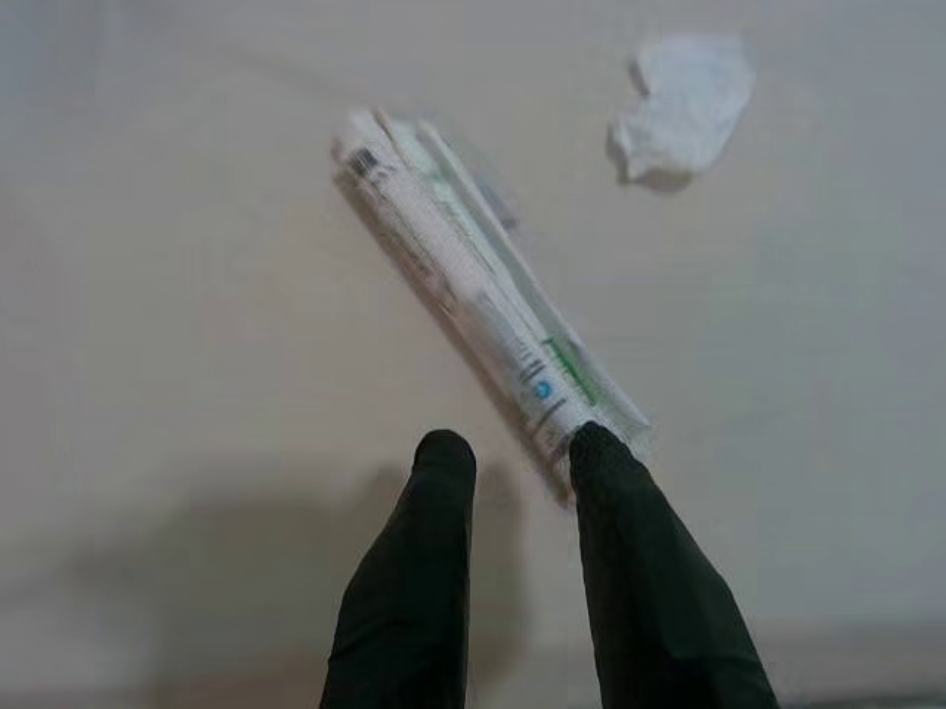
From the camera's viewpoint, the farther of the small crumpled white tissue and the long white wrapper is the small crumpled white tissue.
Measured in 3D, the distance from the long white wrapper to the small crumpled white tissue is 10.2 centimetres.
The small crumpled white tissue has a width of 3.3 centimetres.
